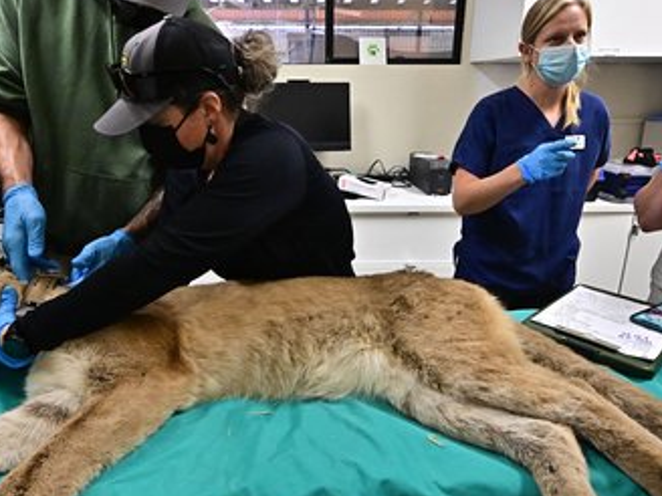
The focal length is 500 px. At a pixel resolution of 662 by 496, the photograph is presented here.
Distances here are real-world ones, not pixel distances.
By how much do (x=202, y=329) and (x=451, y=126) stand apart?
366cm

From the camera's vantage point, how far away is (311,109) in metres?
4.23

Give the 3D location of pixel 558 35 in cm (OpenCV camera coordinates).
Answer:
(86, -81, 198)

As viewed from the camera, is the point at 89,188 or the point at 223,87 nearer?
the point at 223,87

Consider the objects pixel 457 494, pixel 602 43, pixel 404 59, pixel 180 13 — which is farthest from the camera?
pixel 404 59

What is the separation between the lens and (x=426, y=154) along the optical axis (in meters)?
4.52

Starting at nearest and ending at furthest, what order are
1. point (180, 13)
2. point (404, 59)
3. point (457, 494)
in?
point (457, 494)
point (180, 13)
point (404, 59)

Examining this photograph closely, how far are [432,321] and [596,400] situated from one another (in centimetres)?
45

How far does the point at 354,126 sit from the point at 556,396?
143 inches

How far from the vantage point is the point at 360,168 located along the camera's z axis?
4643 millimetres

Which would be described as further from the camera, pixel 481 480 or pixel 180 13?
pixel 180 13

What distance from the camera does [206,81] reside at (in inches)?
49.5

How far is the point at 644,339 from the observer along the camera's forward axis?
144cm

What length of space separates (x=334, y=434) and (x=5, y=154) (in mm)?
1356

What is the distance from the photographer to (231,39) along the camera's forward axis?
55.8 inches

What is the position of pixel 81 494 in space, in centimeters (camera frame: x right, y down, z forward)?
(-50, 49, 96)

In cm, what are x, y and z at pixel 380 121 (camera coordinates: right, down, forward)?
(42, -112, 452)

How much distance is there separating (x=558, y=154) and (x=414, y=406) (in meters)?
1.07

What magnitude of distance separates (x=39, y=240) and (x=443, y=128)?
12.2 feet

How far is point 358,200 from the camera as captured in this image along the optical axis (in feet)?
12.2

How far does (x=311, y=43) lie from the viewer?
4.45 meters

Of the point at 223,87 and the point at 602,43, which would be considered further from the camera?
the point at 602,43

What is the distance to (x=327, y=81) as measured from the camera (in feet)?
14.2
